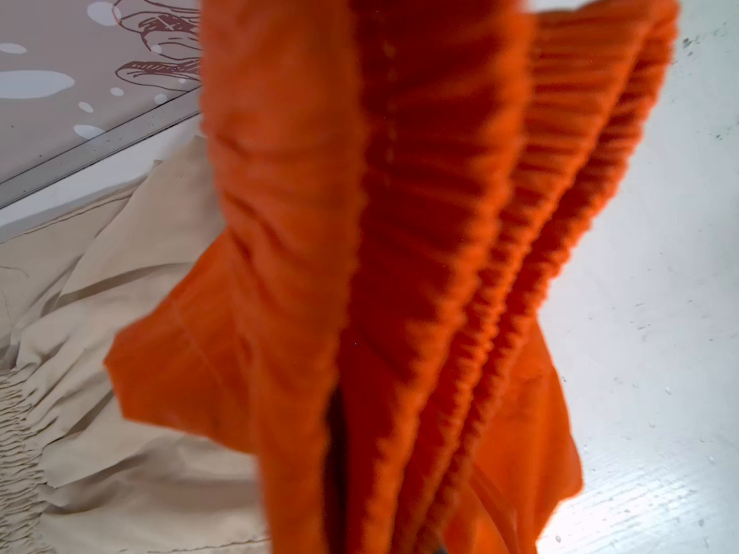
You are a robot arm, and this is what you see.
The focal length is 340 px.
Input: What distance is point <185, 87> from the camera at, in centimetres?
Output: 30.9
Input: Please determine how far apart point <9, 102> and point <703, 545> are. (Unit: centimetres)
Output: 58.8
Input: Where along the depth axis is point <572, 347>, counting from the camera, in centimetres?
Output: 25.2
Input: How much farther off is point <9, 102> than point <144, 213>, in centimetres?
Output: 3.4
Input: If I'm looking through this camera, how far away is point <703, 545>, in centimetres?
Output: 23.8
